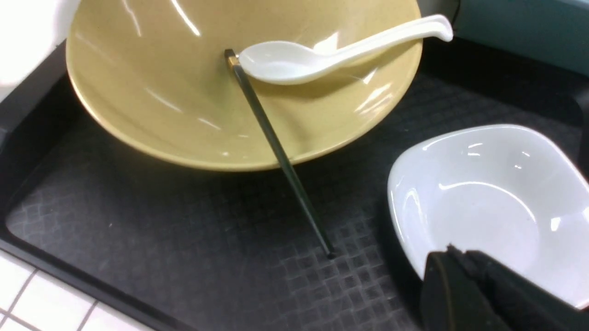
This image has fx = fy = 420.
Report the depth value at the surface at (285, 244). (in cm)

28.8 cm

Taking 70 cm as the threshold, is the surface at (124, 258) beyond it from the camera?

No

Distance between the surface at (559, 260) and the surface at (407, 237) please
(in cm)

9.8 cm

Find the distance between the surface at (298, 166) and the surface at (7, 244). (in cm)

20.6 cm

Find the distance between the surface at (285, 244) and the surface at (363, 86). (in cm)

12.0 cm

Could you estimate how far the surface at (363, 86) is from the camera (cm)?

27.8 cm

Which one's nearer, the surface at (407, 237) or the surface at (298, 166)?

The surface at (407, 237)

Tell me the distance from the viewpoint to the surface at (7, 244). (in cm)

28.2 cm

